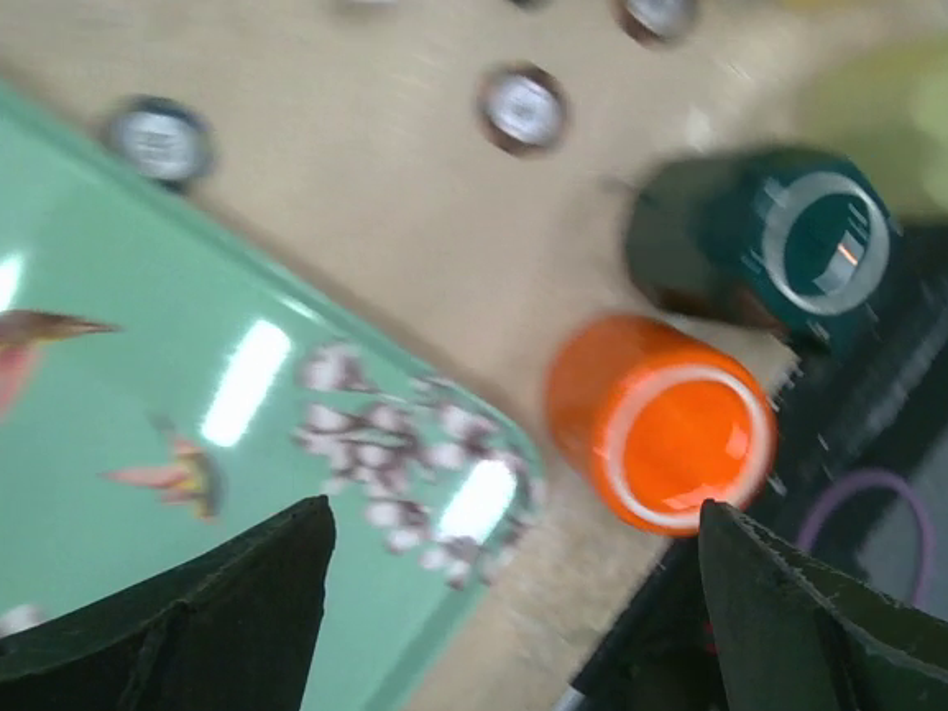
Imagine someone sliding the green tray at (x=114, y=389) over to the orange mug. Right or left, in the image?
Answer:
right
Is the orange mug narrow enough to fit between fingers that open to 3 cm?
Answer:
No
